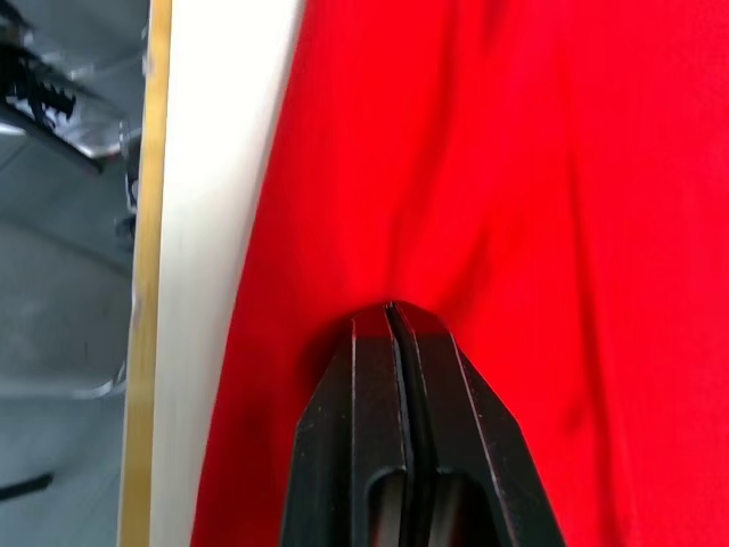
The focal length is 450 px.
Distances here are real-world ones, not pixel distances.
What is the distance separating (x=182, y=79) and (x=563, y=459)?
0.408 ft

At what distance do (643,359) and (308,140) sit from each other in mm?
86

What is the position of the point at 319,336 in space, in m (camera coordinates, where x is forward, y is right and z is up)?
(0.092, -0.010, -0.013)

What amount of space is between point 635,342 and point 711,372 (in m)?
0.016

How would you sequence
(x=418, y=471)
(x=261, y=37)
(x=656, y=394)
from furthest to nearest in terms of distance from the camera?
(x=261, y=37) → (x=656, y=394) → (x=418, y=471)

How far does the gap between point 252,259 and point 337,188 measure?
0.025m

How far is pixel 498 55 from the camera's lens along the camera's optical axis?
0.101m

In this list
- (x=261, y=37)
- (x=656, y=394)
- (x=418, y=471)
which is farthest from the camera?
(x=261, y=37)

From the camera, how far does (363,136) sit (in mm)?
101

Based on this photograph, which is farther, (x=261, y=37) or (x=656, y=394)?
(x=261, y=37)

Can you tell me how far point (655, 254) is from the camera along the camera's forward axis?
0.309 ft

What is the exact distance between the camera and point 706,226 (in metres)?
0.095

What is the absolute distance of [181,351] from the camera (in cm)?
10.3

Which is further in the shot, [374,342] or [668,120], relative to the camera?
[668,120]

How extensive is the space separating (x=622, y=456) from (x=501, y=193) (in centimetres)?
5.7

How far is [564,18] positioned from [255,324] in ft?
0.328

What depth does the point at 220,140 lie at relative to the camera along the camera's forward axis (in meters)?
0.113

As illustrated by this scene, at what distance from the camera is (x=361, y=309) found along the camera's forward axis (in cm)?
9.2

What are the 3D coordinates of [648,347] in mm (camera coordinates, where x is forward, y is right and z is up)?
(90, 58, -15)

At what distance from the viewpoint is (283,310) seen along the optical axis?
3.67 inches

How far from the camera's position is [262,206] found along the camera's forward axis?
0.335 ft

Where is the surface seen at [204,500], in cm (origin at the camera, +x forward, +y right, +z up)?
(9.0, -3.3, -4.6)
